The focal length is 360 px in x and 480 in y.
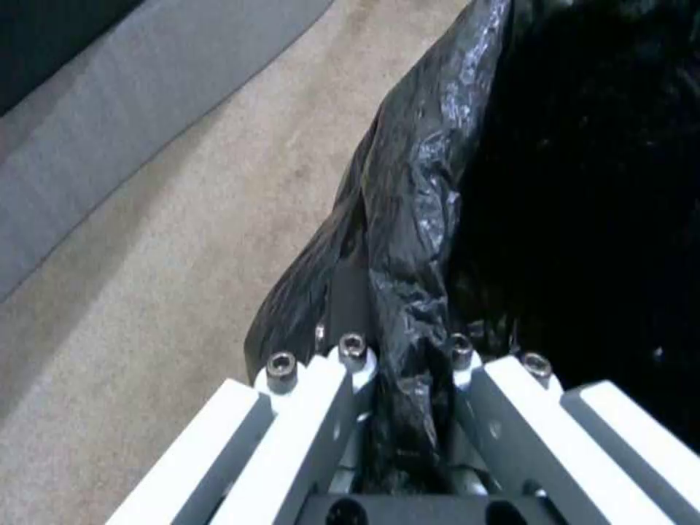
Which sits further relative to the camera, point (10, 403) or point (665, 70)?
point (10, 403)

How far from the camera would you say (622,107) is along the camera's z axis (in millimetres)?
173

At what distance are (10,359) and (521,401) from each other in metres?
0.61

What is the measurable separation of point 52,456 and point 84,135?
318 millimetres

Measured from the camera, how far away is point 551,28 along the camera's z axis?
0.515 feet

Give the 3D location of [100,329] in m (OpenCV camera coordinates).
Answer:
(-0.339, 0.071, 0.475)

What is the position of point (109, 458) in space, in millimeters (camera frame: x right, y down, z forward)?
(-283, 175, 411)

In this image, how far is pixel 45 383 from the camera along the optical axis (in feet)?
1.44

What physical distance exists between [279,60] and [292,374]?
0.78m

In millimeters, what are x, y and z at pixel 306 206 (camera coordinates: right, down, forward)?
(-75, -68, 604)

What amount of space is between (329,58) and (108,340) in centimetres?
59.9

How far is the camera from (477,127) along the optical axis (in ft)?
0.39

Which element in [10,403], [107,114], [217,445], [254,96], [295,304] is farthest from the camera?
[254,96]

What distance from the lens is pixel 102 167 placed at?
0.54 meters

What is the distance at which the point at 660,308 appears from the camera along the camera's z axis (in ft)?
0.61

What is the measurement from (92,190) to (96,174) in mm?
20

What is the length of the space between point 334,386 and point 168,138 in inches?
25.91

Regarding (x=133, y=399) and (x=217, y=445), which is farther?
(x=133, y=399)

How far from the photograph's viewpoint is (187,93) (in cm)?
62.1

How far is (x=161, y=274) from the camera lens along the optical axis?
20.49 inches

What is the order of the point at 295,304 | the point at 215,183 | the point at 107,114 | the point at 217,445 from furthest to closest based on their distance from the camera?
the point at 215,183 → the point at 107,114 → the point at 295,304 → the point at 217,445

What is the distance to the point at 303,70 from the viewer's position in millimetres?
767
